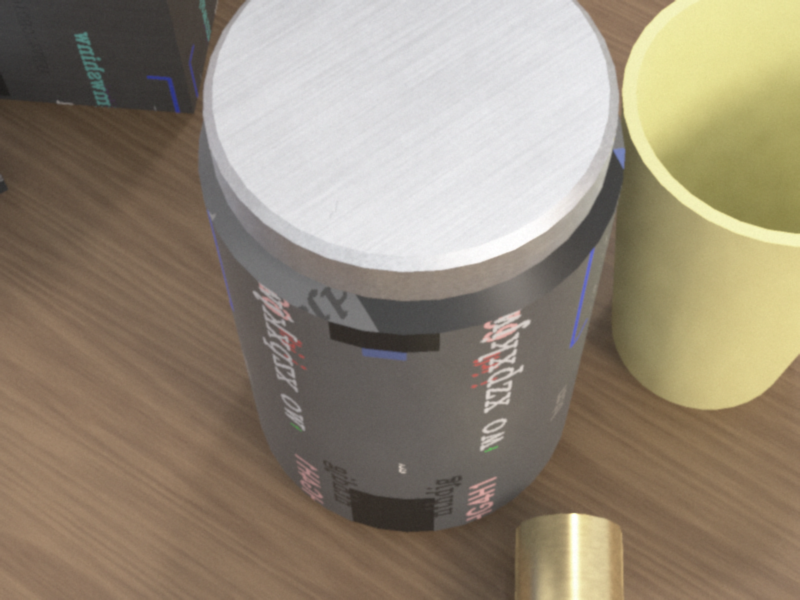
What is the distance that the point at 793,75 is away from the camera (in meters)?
0.337

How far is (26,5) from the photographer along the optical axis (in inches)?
15.42

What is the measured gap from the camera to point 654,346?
358 millimetres

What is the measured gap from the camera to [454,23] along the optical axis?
26.9cm

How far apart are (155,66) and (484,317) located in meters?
0.190

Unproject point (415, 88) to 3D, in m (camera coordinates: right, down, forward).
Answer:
(0.003, -0.040, 0.261)

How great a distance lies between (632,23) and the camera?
17.58 inches

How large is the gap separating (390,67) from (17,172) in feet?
0.642

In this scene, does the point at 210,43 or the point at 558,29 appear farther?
the point at 210,43

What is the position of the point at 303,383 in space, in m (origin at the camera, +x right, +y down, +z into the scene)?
(-0.021, 0.018, 0.294)

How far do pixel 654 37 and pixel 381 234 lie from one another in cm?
9.9

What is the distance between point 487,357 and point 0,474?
16.6 centimetres

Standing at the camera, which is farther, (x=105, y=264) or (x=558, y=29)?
(x=105, y=264)

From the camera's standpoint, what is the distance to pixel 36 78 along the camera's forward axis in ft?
1.385

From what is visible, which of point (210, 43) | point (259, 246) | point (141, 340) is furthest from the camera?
point (210, 43)

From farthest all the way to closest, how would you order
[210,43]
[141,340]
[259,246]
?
[210,43] > [141,340] > [259,246]

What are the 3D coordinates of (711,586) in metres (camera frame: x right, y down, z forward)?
(0.081, 0.075, 0.358)

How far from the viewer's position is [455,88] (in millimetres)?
261

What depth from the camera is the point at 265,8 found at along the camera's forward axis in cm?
27.1

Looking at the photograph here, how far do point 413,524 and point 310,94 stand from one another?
0.136m

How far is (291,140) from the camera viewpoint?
0.840 ft

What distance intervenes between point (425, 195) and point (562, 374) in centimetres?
8.1
